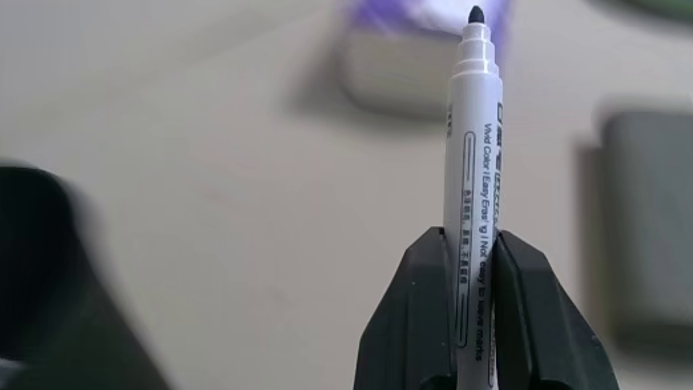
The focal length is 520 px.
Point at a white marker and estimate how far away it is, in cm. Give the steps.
Location: (475, 112)
Edge pixels: (445, 236), (493, 237)
Apparent size = √((493 - 445)² + (237 - 236)²) = 48 px
True size ≈ 1.1 cm
Depth = focal length × true size / apparent size = 520 × 1.1 / 48 = 11.9 cm
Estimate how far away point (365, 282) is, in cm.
24.7
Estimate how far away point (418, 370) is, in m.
0.079
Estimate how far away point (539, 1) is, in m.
0.430
